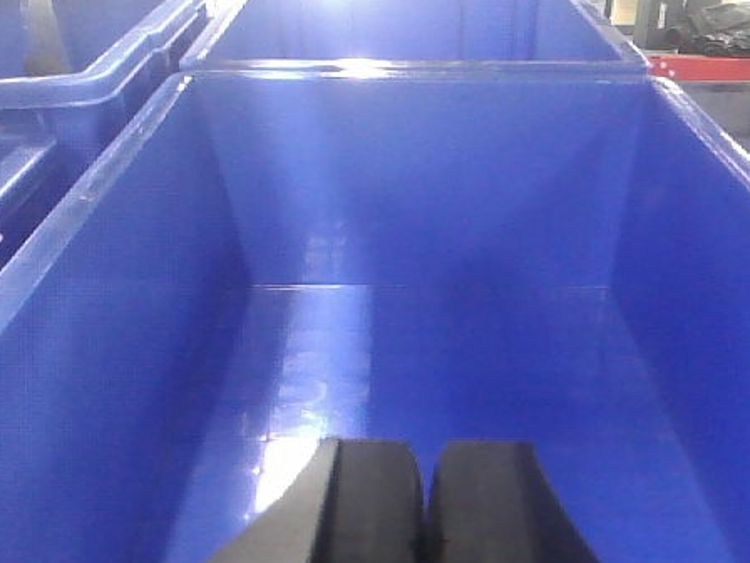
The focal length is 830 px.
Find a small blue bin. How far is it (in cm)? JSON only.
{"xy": [508, 15], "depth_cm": 96.9}
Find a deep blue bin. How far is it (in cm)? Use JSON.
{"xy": [298, 258], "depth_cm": 62.5}
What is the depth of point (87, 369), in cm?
36.0
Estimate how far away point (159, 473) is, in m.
0.451
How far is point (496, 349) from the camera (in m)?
0.563
